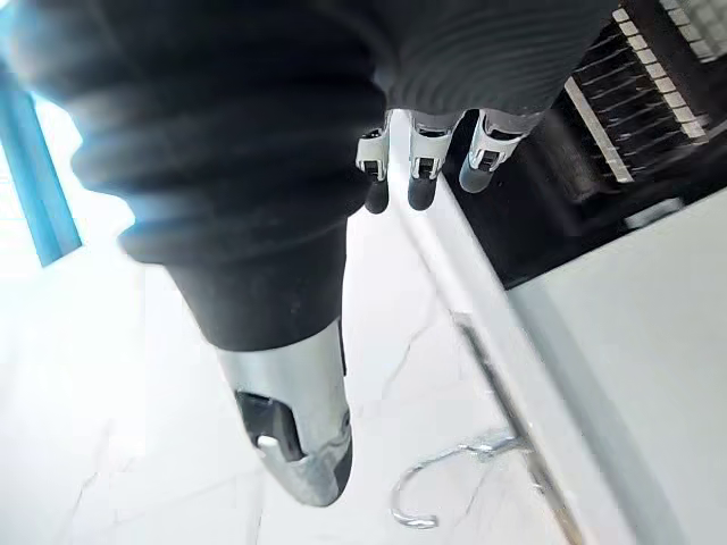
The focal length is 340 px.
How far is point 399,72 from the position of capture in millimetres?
67

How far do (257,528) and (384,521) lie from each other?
218mm

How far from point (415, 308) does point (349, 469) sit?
17.54 inches

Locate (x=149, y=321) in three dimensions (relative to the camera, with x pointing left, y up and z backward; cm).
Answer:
(39.1, -6.6, -66.1)

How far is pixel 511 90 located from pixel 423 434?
50.4cm

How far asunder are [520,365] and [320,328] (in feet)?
1.510

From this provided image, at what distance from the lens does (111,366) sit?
66.6 cm

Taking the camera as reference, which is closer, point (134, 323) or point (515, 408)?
point (515, 408)

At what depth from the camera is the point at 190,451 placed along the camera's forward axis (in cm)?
61.5

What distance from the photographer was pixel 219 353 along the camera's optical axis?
0.061 m

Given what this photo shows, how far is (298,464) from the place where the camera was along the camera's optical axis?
0.199 ft

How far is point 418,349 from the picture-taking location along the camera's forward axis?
50.7 cm

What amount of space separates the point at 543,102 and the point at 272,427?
9.8 cm

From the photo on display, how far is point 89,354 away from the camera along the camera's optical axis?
0.678 m

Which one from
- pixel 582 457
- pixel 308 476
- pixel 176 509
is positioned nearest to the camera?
pixel 308 476

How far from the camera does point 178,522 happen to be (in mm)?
602

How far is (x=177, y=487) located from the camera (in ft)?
2.004

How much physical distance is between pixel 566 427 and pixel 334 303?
0.498 metres

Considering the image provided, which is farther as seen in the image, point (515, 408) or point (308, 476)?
point (515, 408)

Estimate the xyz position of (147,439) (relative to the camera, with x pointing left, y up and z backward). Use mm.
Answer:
(379, -280, -634)

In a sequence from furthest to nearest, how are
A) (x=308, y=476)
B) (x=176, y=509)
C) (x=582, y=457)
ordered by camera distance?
(x=176, y=509) > (x=582, y=457) > (x=308, y=476)

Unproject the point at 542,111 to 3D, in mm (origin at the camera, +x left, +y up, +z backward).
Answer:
(-54, 51, -99)
